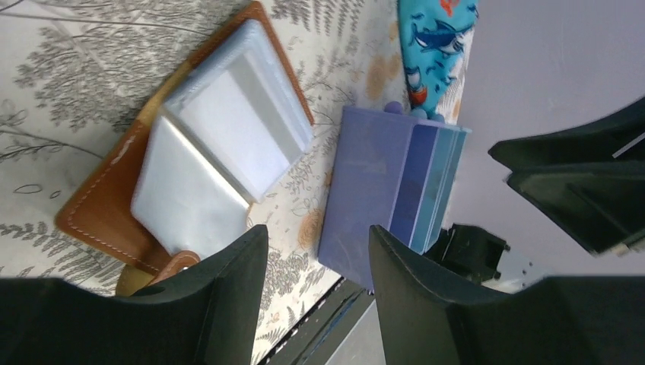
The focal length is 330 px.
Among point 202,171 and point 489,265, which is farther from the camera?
point 489,265

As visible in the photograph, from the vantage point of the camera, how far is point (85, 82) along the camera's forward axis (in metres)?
0.139

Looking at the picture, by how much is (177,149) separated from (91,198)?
47mm

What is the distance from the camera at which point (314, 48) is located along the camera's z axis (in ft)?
0.828

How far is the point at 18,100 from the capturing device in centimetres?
12.3

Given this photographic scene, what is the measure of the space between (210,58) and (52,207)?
10.3cm

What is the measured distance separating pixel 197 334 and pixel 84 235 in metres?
0.109

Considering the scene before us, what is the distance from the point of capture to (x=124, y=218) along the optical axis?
151mm

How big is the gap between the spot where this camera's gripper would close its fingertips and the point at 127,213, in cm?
9.0

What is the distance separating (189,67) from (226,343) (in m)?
0.145

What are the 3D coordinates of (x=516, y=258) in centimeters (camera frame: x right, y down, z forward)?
(28.4, 10.7, 48.0)

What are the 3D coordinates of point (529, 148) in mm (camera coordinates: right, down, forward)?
(155, -28, 246)

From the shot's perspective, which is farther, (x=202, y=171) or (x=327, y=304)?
(x=327, y=304)

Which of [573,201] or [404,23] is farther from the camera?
[404,23]

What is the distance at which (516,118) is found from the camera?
2.250ft

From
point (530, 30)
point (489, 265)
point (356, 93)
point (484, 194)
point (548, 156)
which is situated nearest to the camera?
point (548, 156)

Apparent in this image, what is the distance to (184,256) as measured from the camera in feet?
0.545

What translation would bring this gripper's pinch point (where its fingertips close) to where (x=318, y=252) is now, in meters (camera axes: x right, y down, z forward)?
(-0.004, 0.052, 0.197)

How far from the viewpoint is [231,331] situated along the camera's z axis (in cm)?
8.8

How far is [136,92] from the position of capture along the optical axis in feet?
0.515

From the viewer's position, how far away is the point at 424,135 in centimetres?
33.5

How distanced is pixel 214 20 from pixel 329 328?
381 millimetres

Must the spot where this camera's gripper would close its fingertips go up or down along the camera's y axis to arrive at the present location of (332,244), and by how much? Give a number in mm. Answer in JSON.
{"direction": "down", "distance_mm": 40}

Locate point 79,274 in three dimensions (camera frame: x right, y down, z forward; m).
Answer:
(-0.120, 0.044, 0.159)

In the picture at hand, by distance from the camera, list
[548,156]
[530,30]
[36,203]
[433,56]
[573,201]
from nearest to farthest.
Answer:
[36,203] → [573,201] → [548,156] → [433,56] → [530,30]

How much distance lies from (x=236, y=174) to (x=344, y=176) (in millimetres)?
133

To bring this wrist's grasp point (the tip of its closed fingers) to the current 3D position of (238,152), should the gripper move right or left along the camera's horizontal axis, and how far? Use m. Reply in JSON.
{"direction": "left", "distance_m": 0.050}
